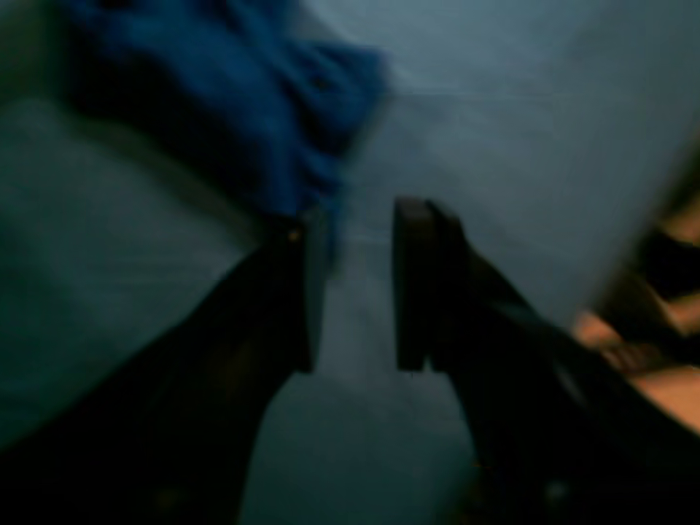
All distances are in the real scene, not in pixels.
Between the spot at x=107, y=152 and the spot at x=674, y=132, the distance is 45.1 centimeters.
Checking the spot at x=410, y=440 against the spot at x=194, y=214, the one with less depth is the spot at x=410, y=440.
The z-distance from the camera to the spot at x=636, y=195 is 29.1 centimeters.
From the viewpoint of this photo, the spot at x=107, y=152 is 29.6 centimeters away.
